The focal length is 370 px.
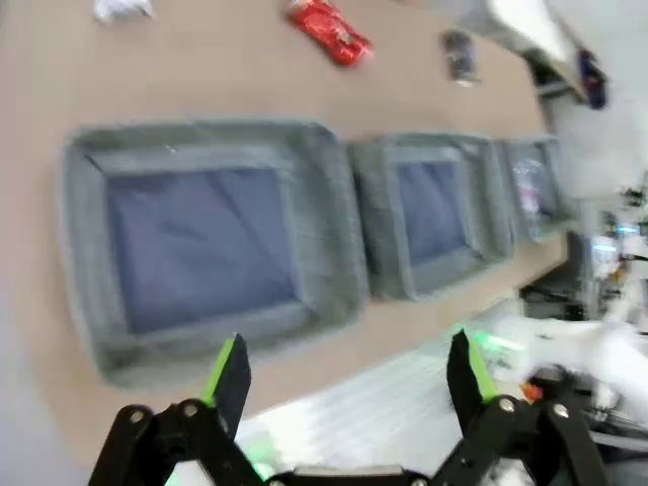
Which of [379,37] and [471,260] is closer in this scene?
[379,37]

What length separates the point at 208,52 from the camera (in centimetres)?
38.8

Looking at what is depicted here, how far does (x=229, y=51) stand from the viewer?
15.88 inches

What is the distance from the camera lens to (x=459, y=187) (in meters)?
0.62

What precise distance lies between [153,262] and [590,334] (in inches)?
35.08

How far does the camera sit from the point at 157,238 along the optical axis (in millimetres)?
354

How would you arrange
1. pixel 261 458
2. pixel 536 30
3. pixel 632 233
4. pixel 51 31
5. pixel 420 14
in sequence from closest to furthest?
pixel 51 31 → pixel 261 458 → pixel 420 14 → pixel 536 30 → pixel 632 233

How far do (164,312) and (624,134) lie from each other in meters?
3.59

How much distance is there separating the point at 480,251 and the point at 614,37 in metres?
3.31

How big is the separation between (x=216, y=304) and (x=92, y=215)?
0.538 ft

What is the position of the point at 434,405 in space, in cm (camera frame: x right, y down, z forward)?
(24.9, 37.0, 78.5)

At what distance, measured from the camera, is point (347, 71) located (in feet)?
1.66

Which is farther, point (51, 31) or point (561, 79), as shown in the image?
point (561, 79)

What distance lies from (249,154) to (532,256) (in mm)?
700

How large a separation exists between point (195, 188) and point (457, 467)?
0.37 m

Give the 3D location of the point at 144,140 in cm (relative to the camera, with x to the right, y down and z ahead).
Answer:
(-17.7, -10.4, 31.2)

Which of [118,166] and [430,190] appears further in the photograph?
[430,190]

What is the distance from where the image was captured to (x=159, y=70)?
356mm

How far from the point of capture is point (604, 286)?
159.7 cm

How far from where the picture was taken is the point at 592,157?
2.69 metres

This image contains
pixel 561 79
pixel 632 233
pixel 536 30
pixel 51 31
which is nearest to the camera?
pixel 51 31

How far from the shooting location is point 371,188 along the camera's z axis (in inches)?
17.85

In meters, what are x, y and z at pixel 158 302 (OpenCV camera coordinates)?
(-0.178, 0.057, 0.353)
